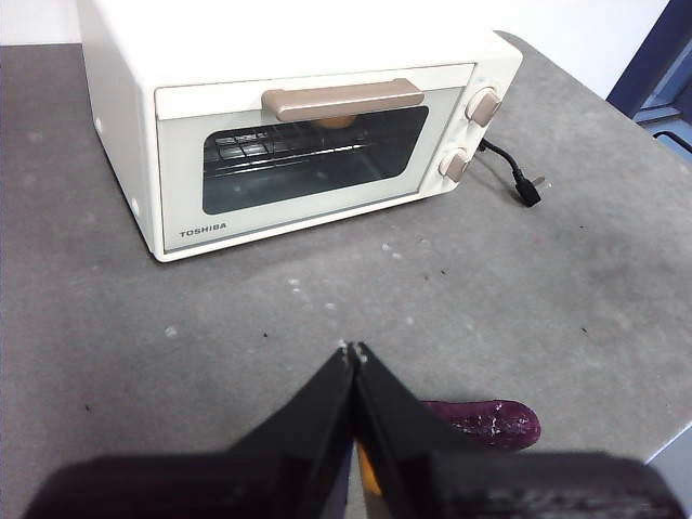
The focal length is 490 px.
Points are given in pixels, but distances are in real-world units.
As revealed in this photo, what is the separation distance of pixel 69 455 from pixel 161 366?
87 millimetres

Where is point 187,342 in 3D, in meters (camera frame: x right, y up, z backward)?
(-0.135, -0.071, -0.422)

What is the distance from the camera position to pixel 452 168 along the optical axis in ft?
1.822

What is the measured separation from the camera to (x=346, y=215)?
533 mm

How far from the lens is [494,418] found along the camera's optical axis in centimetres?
39.7

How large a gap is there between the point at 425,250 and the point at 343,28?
0.838 feet

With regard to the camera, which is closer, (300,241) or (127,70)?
(127,70)

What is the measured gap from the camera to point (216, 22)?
1.219 feet

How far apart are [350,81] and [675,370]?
0.463m

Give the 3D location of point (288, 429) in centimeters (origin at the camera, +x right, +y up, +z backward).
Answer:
(-1.0, -3.0, -8.6)

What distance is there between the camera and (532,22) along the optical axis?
118.7 centimetres

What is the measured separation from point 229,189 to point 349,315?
0.546 ft

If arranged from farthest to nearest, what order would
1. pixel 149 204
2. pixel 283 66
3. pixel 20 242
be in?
pixel 20 242 > pixel 149 204 > pixel 283 66

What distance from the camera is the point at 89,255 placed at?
460mm

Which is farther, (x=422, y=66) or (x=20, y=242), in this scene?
(x=20, y=242)

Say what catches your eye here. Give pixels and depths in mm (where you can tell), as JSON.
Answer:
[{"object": "oven", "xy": [290, 118], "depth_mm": 353}, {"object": "potato", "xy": [336, 120]}]

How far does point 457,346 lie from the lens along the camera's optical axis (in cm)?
48.6

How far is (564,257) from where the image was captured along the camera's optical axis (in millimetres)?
619
